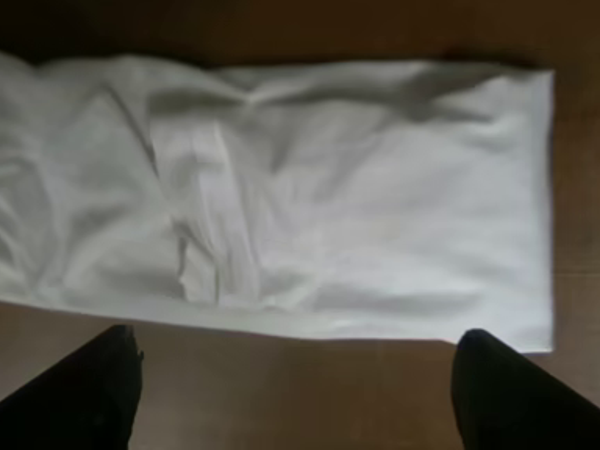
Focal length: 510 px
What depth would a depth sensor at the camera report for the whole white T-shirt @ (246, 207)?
about 33.2 centimetres

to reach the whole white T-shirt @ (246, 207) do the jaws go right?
no

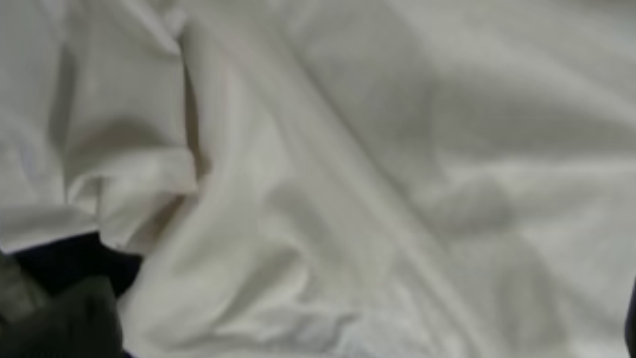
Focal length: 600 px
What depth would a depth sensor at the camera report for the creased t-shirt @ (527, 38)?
about 22.0 centimetres

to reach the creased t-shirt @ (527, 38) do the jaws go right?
yes

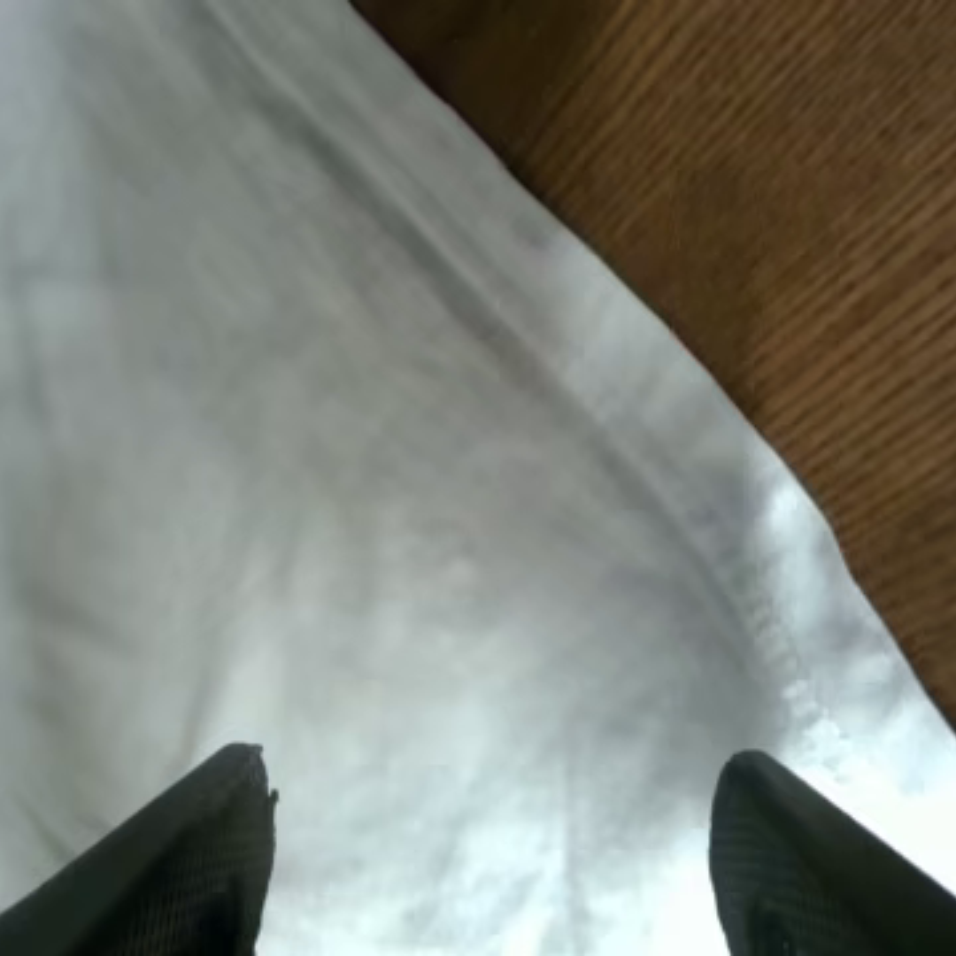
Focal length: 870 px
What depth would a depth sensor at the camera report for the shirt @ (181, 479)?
about 21.7 centimetres

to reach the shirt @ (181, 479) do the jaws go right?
no

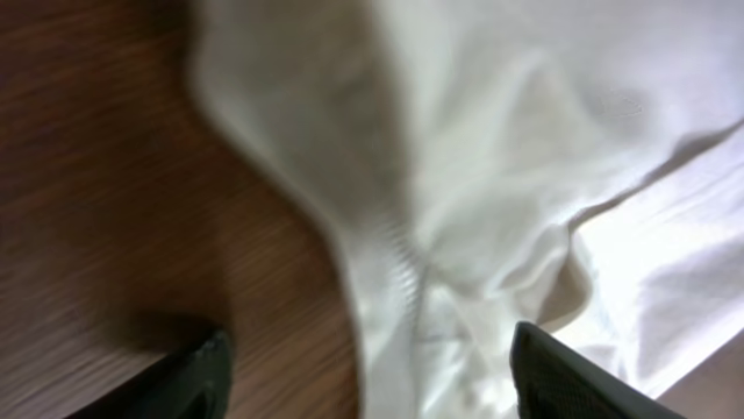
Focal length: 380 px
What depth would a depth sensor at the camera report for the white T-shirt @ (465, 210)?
about 11.8 centimetres

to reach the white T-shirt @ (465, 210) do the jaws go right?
yes

